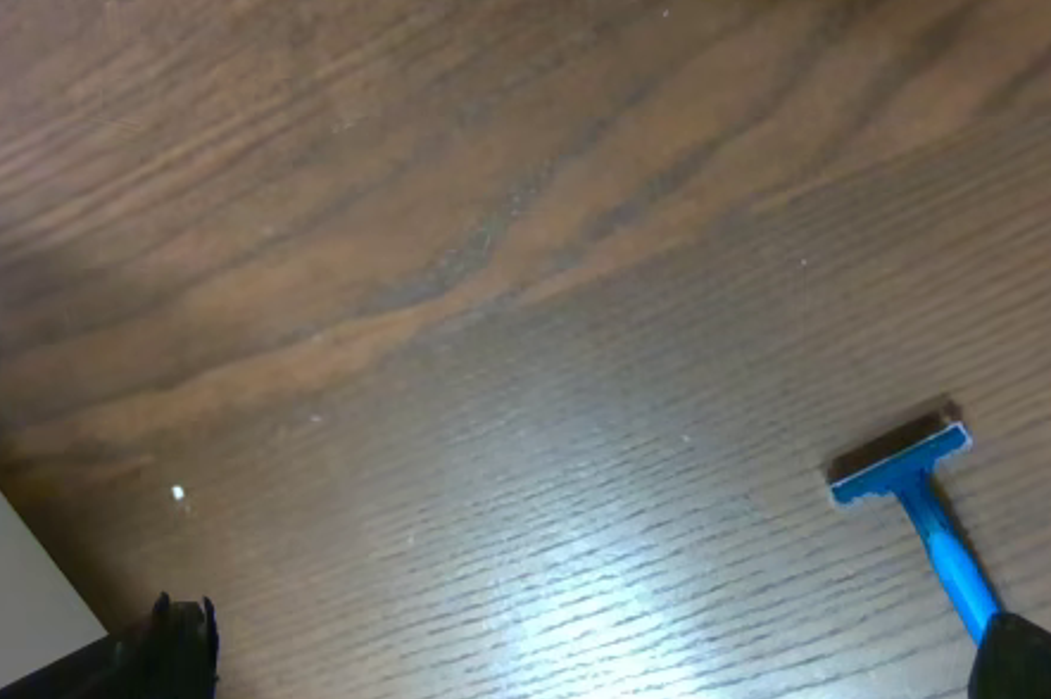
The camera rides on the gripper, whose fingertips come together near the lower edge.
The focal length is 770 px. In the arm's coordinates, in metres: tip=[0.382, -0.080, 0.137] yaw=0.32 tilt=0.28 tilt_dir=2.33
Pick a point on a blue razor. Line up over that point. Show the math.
Blue razor: pixel (890, 467)
Spot straight below the gripper: (650, 416)
Offset right in the picture ~ 0.071 m
Offset up in the picture ~ -0.011 m
Picture right, in the arm's axes = (cos(yaw), sin(yaw)) = (cos(0.32), sin(0.32)) = (0.949, 0.315)
Picture up, in the arm's axes = (-sin(yaw), cos(yaw)) = (-0.315, 0.949)
Move = offset right * picture right + offset up * picture up = 0.071 * (0.949, 0.315) + (-0.011) * (-0.315, 0.949) = (0.071, 0.012) m
New position = tip + move = (0.382, -0.080) + (0.071, 0.012) = (0.453, -0.068) m
Length of the move = sqrt(0.071**2 + 0.012**2) = 0.072 m
Already lined up (within 0.02 m)? 0.072 >= 0.02, so no
